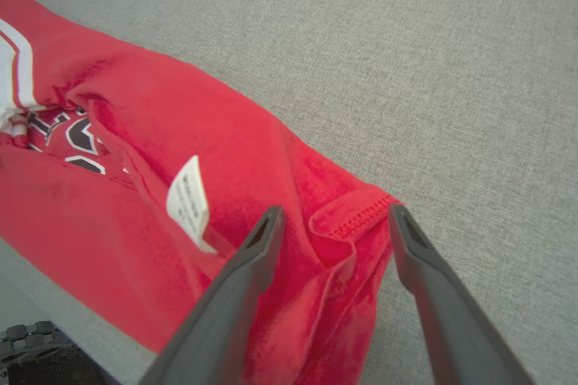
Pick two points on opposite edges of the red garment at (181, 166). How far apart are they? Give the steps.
True size ≈ 14.9 cm
Edge pixels: (117, 327), (217, 80)
Apparent size = √((217 - 117)² + (327 - 80)²) = 266 px
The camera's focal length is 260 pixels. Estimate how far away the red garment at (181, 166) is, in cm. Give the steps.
Distance from the camera = focal length · true size / apparent size = 260 · 14.9 / 266 = 14.6 cm
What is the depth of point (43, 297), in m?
0.171
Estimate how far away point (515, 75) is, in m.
0.159
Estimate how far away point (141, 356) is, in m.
0.149
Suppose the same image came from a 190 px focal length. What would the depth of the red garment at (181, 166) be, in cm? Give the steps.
Distance from the camera = focal length · true size / apparent size = 190 · 14.9 / 266 = 10.6 cm
